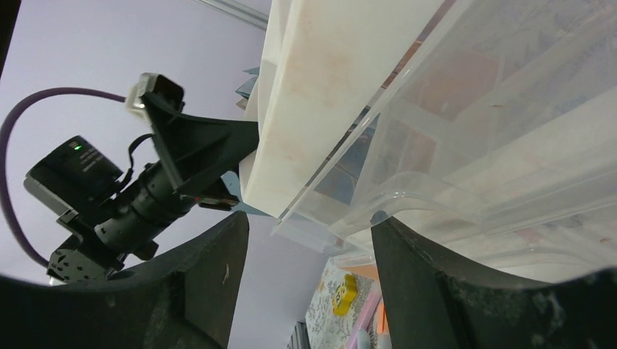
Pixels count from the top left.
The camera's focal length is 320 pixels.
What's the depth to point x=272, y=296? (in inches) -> It's about 34.4 inches away.
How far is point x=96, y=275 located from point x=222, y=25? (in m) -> About 0.685 meters apart.
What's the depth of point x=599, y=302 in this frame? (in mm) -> 34 millimeters, roughly.
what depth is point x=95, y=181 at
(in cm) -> The depth is 29.1 centimeters.
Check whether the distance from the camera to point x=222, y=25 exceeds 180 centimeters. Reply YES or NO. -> NO
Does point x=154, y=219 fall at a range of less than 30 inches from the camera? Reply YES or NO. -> YES
